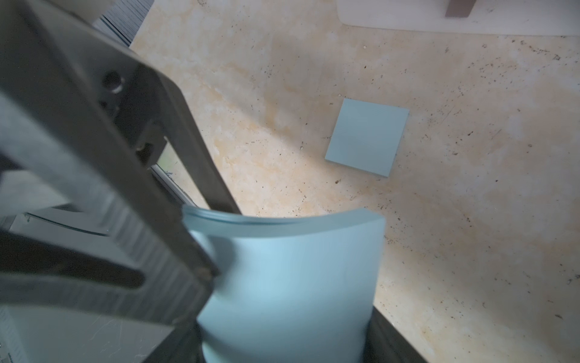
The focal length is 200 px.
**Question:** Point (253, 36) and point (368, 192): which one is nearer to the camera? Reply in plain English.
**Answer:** It looks like point (368, 192) is nearer.

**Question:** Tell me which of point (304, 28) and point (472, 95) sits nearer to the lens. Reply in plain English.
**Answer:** Going with point (472, 95).

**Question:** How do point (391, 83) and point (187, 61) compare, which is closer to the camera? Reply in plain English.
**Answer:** That's point (391, 83).

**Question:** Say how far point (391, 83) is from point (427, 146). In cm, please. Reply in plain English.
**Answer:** 8 centimeters

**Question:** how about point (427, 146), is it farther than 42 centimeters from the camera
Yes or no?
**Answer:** No

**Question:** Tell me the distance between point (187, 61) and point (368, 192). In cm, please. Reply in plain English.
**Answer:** The distance is about 36 centimeters.

